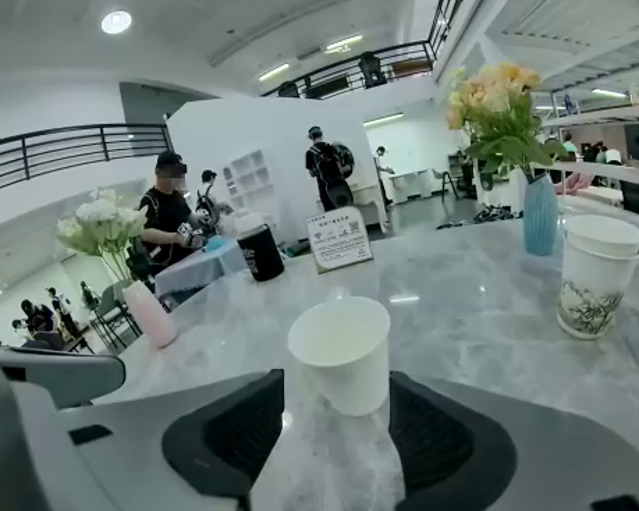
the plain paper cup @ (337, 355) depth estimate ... 11 centimetres
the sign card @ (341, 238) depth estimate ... 43 centimetres
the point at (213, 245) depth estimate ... 135 centimetres
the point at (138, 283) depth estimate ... 32 centimetres
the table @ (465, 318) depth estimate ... 19 centimetres
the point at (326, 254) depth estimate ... 43 centimetres
